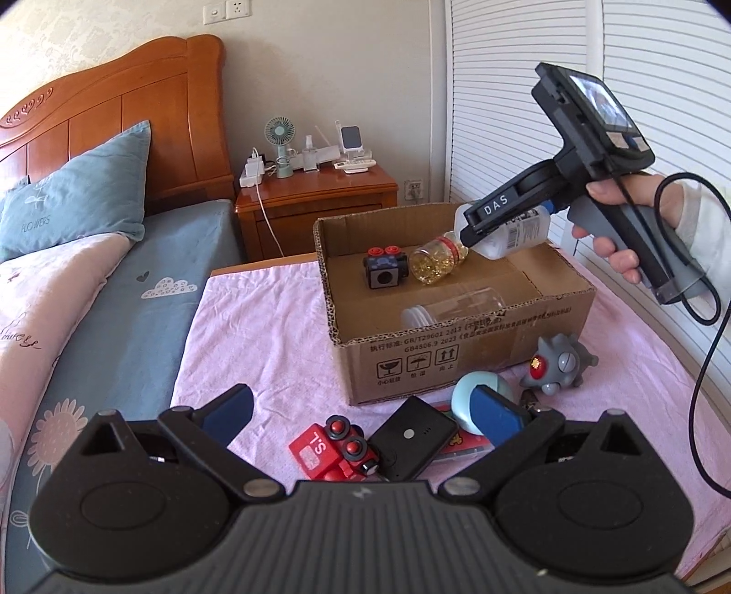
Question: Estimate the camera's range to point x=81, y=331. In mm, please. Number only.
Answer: 505

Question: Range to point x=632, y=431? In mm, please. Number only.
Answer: 67

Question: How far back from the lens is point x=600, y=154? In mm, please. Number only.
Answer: 137

